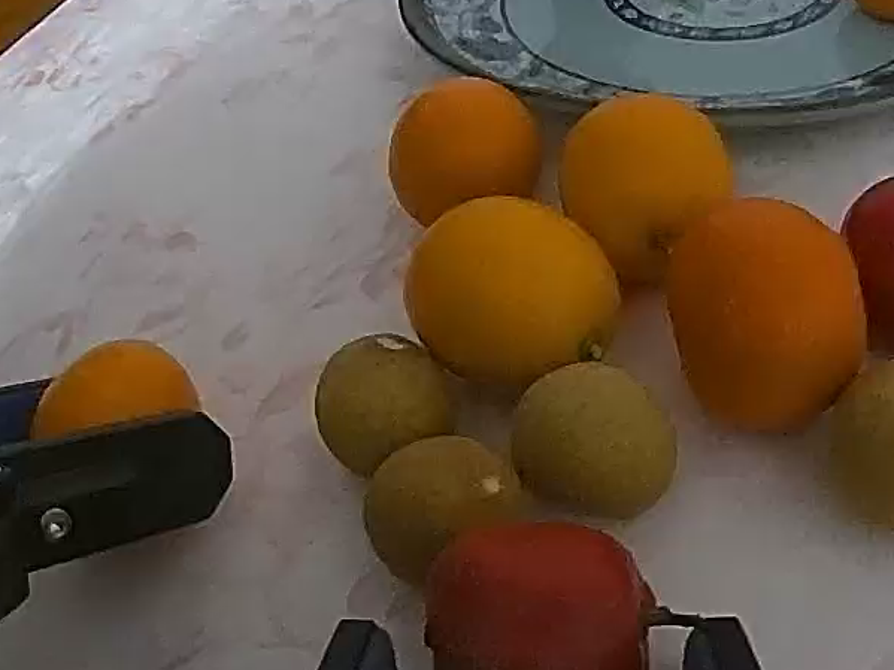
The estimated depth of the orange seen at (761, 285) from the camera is 13 cm.
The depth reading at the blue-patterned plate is 22 cm.
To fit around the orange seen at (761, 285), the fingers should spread 3 cm.
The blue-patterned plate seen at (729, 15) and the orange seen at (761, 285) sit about 12 cm from each other.
